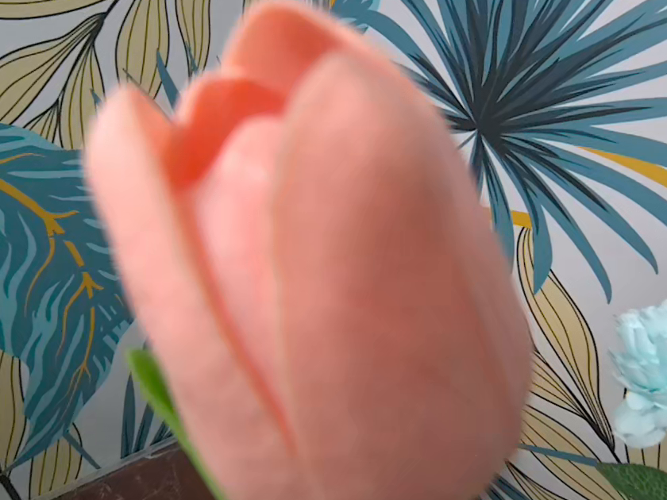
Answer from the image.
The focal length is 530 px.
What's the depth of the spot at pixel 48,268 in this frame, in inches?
26.7 in.
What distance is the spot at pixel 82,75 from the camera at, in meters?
0.636 m.
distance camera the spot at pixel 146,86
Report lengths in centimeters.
68.7 cm.
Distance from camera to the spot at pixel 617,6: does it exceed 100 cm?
No.
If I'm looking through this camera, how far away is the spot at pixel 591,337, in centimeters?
58.1 cm.
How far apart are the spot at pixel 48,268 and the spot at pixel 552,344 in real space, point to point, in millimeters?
615 mm.
